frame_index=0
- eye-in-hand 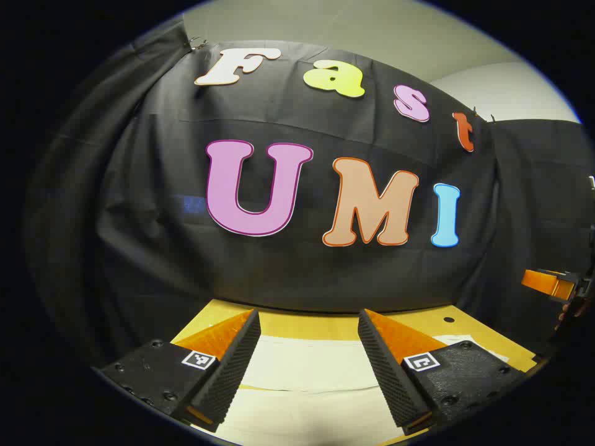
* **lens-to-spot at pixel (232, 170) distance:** 44.4cm
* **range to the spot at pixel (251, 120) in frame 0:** 41.9cm
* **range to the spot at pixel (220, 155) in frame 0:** 43.6cm
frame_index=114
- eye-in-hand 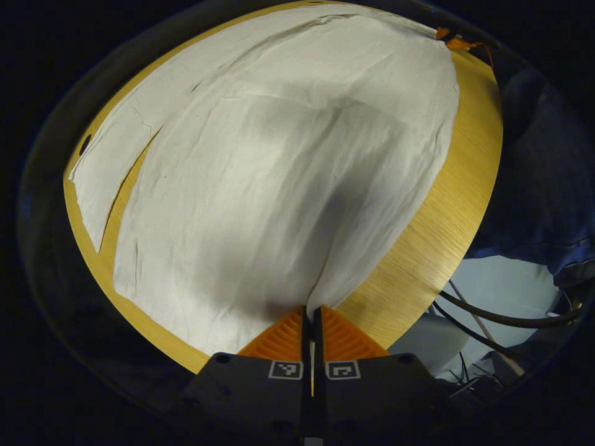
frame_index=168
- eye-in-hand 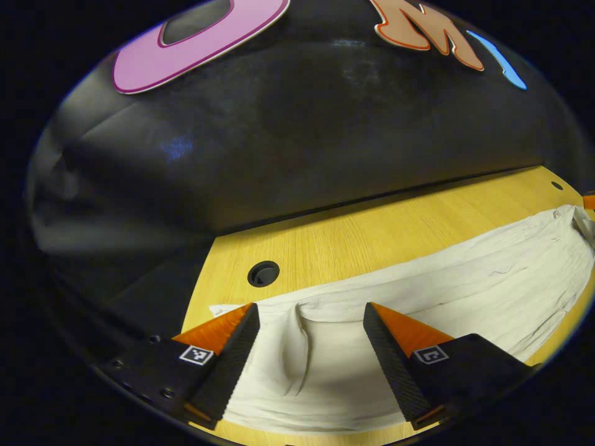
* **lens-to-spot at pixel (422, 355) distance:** 5.2cm
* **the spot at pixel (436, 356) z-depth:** 4.7cm
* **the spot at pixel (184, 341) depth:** 7.4cm
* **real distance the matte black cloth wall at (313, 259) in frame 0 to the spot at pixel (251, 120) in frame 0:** 43.1cm
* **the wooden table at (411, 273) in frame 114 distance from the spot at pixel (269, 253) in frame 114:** 10.5cm
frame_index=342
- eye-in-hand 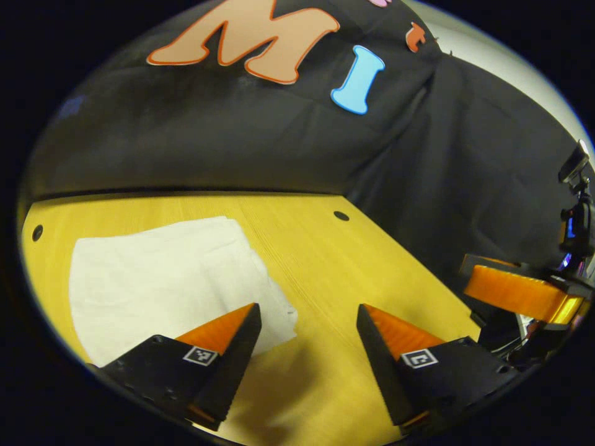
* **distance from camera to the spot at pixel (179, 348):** 6.1cm
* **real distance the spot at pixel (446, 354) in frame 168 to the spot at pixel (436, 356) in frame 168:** 0.5cm
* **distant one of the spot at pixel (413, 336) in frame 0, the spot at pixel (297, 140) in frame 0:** the spot at pixel (297, 140) in frame 0
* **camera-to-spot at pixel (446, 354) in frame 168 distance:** 4.6cm
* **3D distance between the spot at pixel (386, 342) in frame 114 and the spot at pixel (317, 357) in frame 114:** 10.0cm
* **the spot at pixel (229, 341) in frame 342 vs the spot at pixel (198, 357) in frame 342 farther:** the spot at pixel (229, 341) in frame 342
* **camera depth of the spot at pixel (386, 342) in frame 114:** 13.0cm
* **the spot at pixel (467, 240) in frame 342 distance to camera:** 50.8cm
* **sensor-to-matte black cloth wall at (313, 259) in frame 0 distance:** 49.9cm
